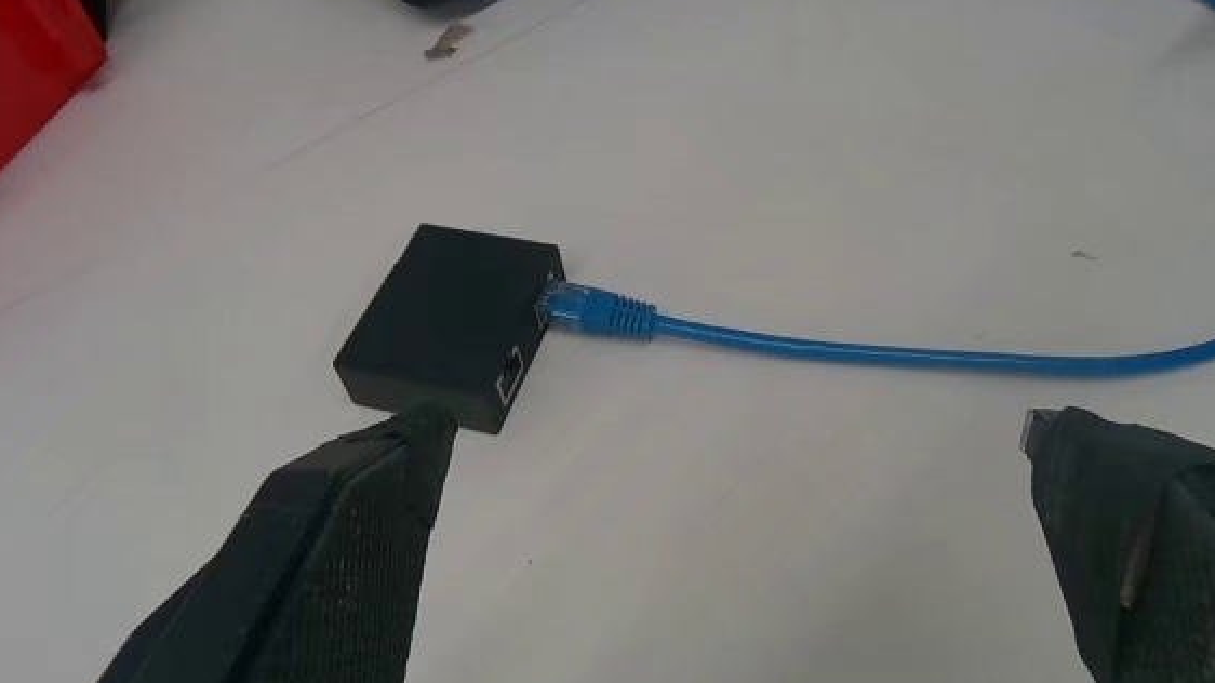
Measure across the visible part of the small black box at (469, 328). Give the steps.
Real size ~ 4.9 cm
Opposite edges: (374, 296), (535, 351)
Apparent size = sqrt((535 - 374)**2 + (351 - 296)**2) = 170 px
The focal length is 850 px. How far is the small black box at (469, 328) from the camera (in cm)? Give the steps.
Depth = focal length * real size / apparent size = 850 * 4.9 / 170 = 24.5 cm
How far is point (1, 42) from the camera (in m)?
0.301
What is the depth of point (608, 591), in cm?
19.5
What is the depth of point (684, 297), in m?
0.251
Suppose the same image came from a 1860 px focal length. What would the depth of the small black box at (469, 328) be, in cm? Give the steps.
Depth = focal length * real size / apparent size = 1860 * 4.9 / 170 = 53.6 cm
